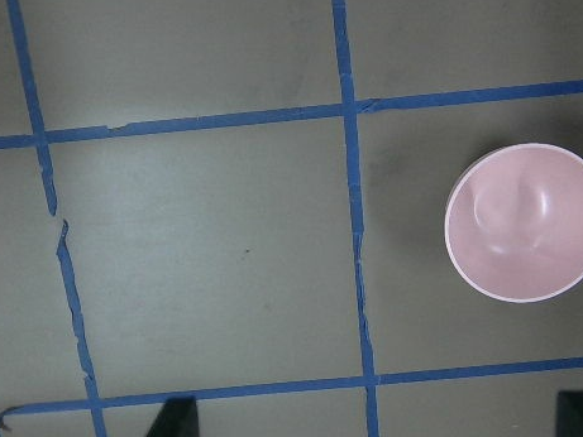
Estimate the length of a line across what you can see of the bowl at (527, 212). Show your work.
Real size: about 12.1 cm
Opposite edges: (527, 144), (527, 302)
Apparent size = 302 - 144 = 158 px
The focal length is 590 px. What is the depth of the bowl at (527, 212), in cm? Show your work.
Depth = focal length * real size / apparent size = 590 * 12.1 / 158 = 45.2 cm
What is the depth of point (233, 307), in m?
0.496
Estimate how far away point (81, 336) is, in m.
0.502
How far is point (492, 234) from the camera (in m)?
0.476
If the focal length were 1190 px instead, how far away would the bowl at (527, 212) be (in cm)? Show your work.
Depth = focal length * real size / apparent size = 1190 * 12.1 / 158 = 91.1 cm
